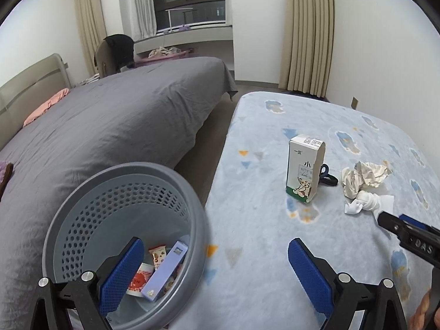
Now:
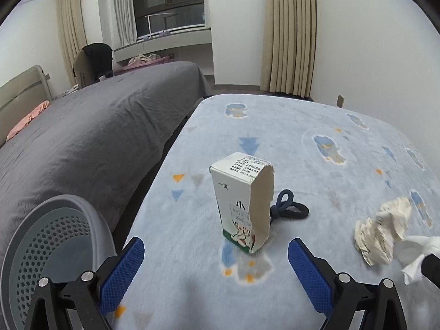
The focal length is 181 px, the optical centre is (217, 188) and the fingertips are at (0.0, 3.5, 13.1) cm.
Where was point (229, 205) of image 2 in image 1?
[298, 166]
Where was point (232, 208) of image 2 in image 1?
[300, 167]
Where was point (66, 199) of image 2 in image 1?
[137, 165]
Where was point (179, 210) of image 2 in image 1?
[250, 175]
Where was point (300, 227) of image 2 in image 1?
[333, 191]
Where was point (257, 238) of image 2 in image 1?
[311, 191]
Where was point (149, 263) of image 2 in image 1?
[234, 210]
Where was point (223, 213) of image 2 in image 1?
[290, 172]
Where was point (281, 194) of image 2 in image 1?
[321, 167]
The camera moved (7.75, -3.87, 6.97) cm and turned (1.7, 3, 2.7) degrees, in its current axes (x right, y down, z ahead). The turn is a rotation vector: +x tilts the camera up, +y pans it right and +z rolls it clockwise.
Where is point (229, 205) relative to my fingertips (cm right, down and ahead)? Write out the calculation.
Match in image 1: (298, 166)
Lens distortion: too large to triangulate
Depth by eye ≈ 13.7 cm
Right of the camera = (x − centre x) × depth / focal length = (229 − 217) × 13.7 / 181 = 0.9 cm
Down from the camera = (y − centre y) × depth / focal length = (205 − 188) × 13.7 / 181 = 1.3 cm
From the fingertips = (right, down, depth) − fingertips = (0.9, 1.3, 13.7) − (0.0, 3.5, 13.1) = (0.9, -2.2, 0.6) cm
Between the fingers? no
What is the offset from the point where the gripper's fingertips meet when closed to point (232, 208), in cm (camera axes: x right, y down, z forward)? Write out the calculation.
Match in image 1: (300, 167)
Lens distortion: too large to triangulate
Depth by eye ≈ 13.7 cm
Right of the camera = (x − centre x) × depth / focal length = (232 − 217) × 13.7 / 181 = 1.1 cm
Down from the camera = (y − centre y) × depth / focal length = (208 − 188) × 13.7 / 181 = 1.5 cm
From the fingertips = (right, down, depth) − fingertips = (1.1, 1.5, 13.7) − (0.0, 3.5, 13.1) = (1.1, -2.0, 0.6) cm
Between the fingers? maybe
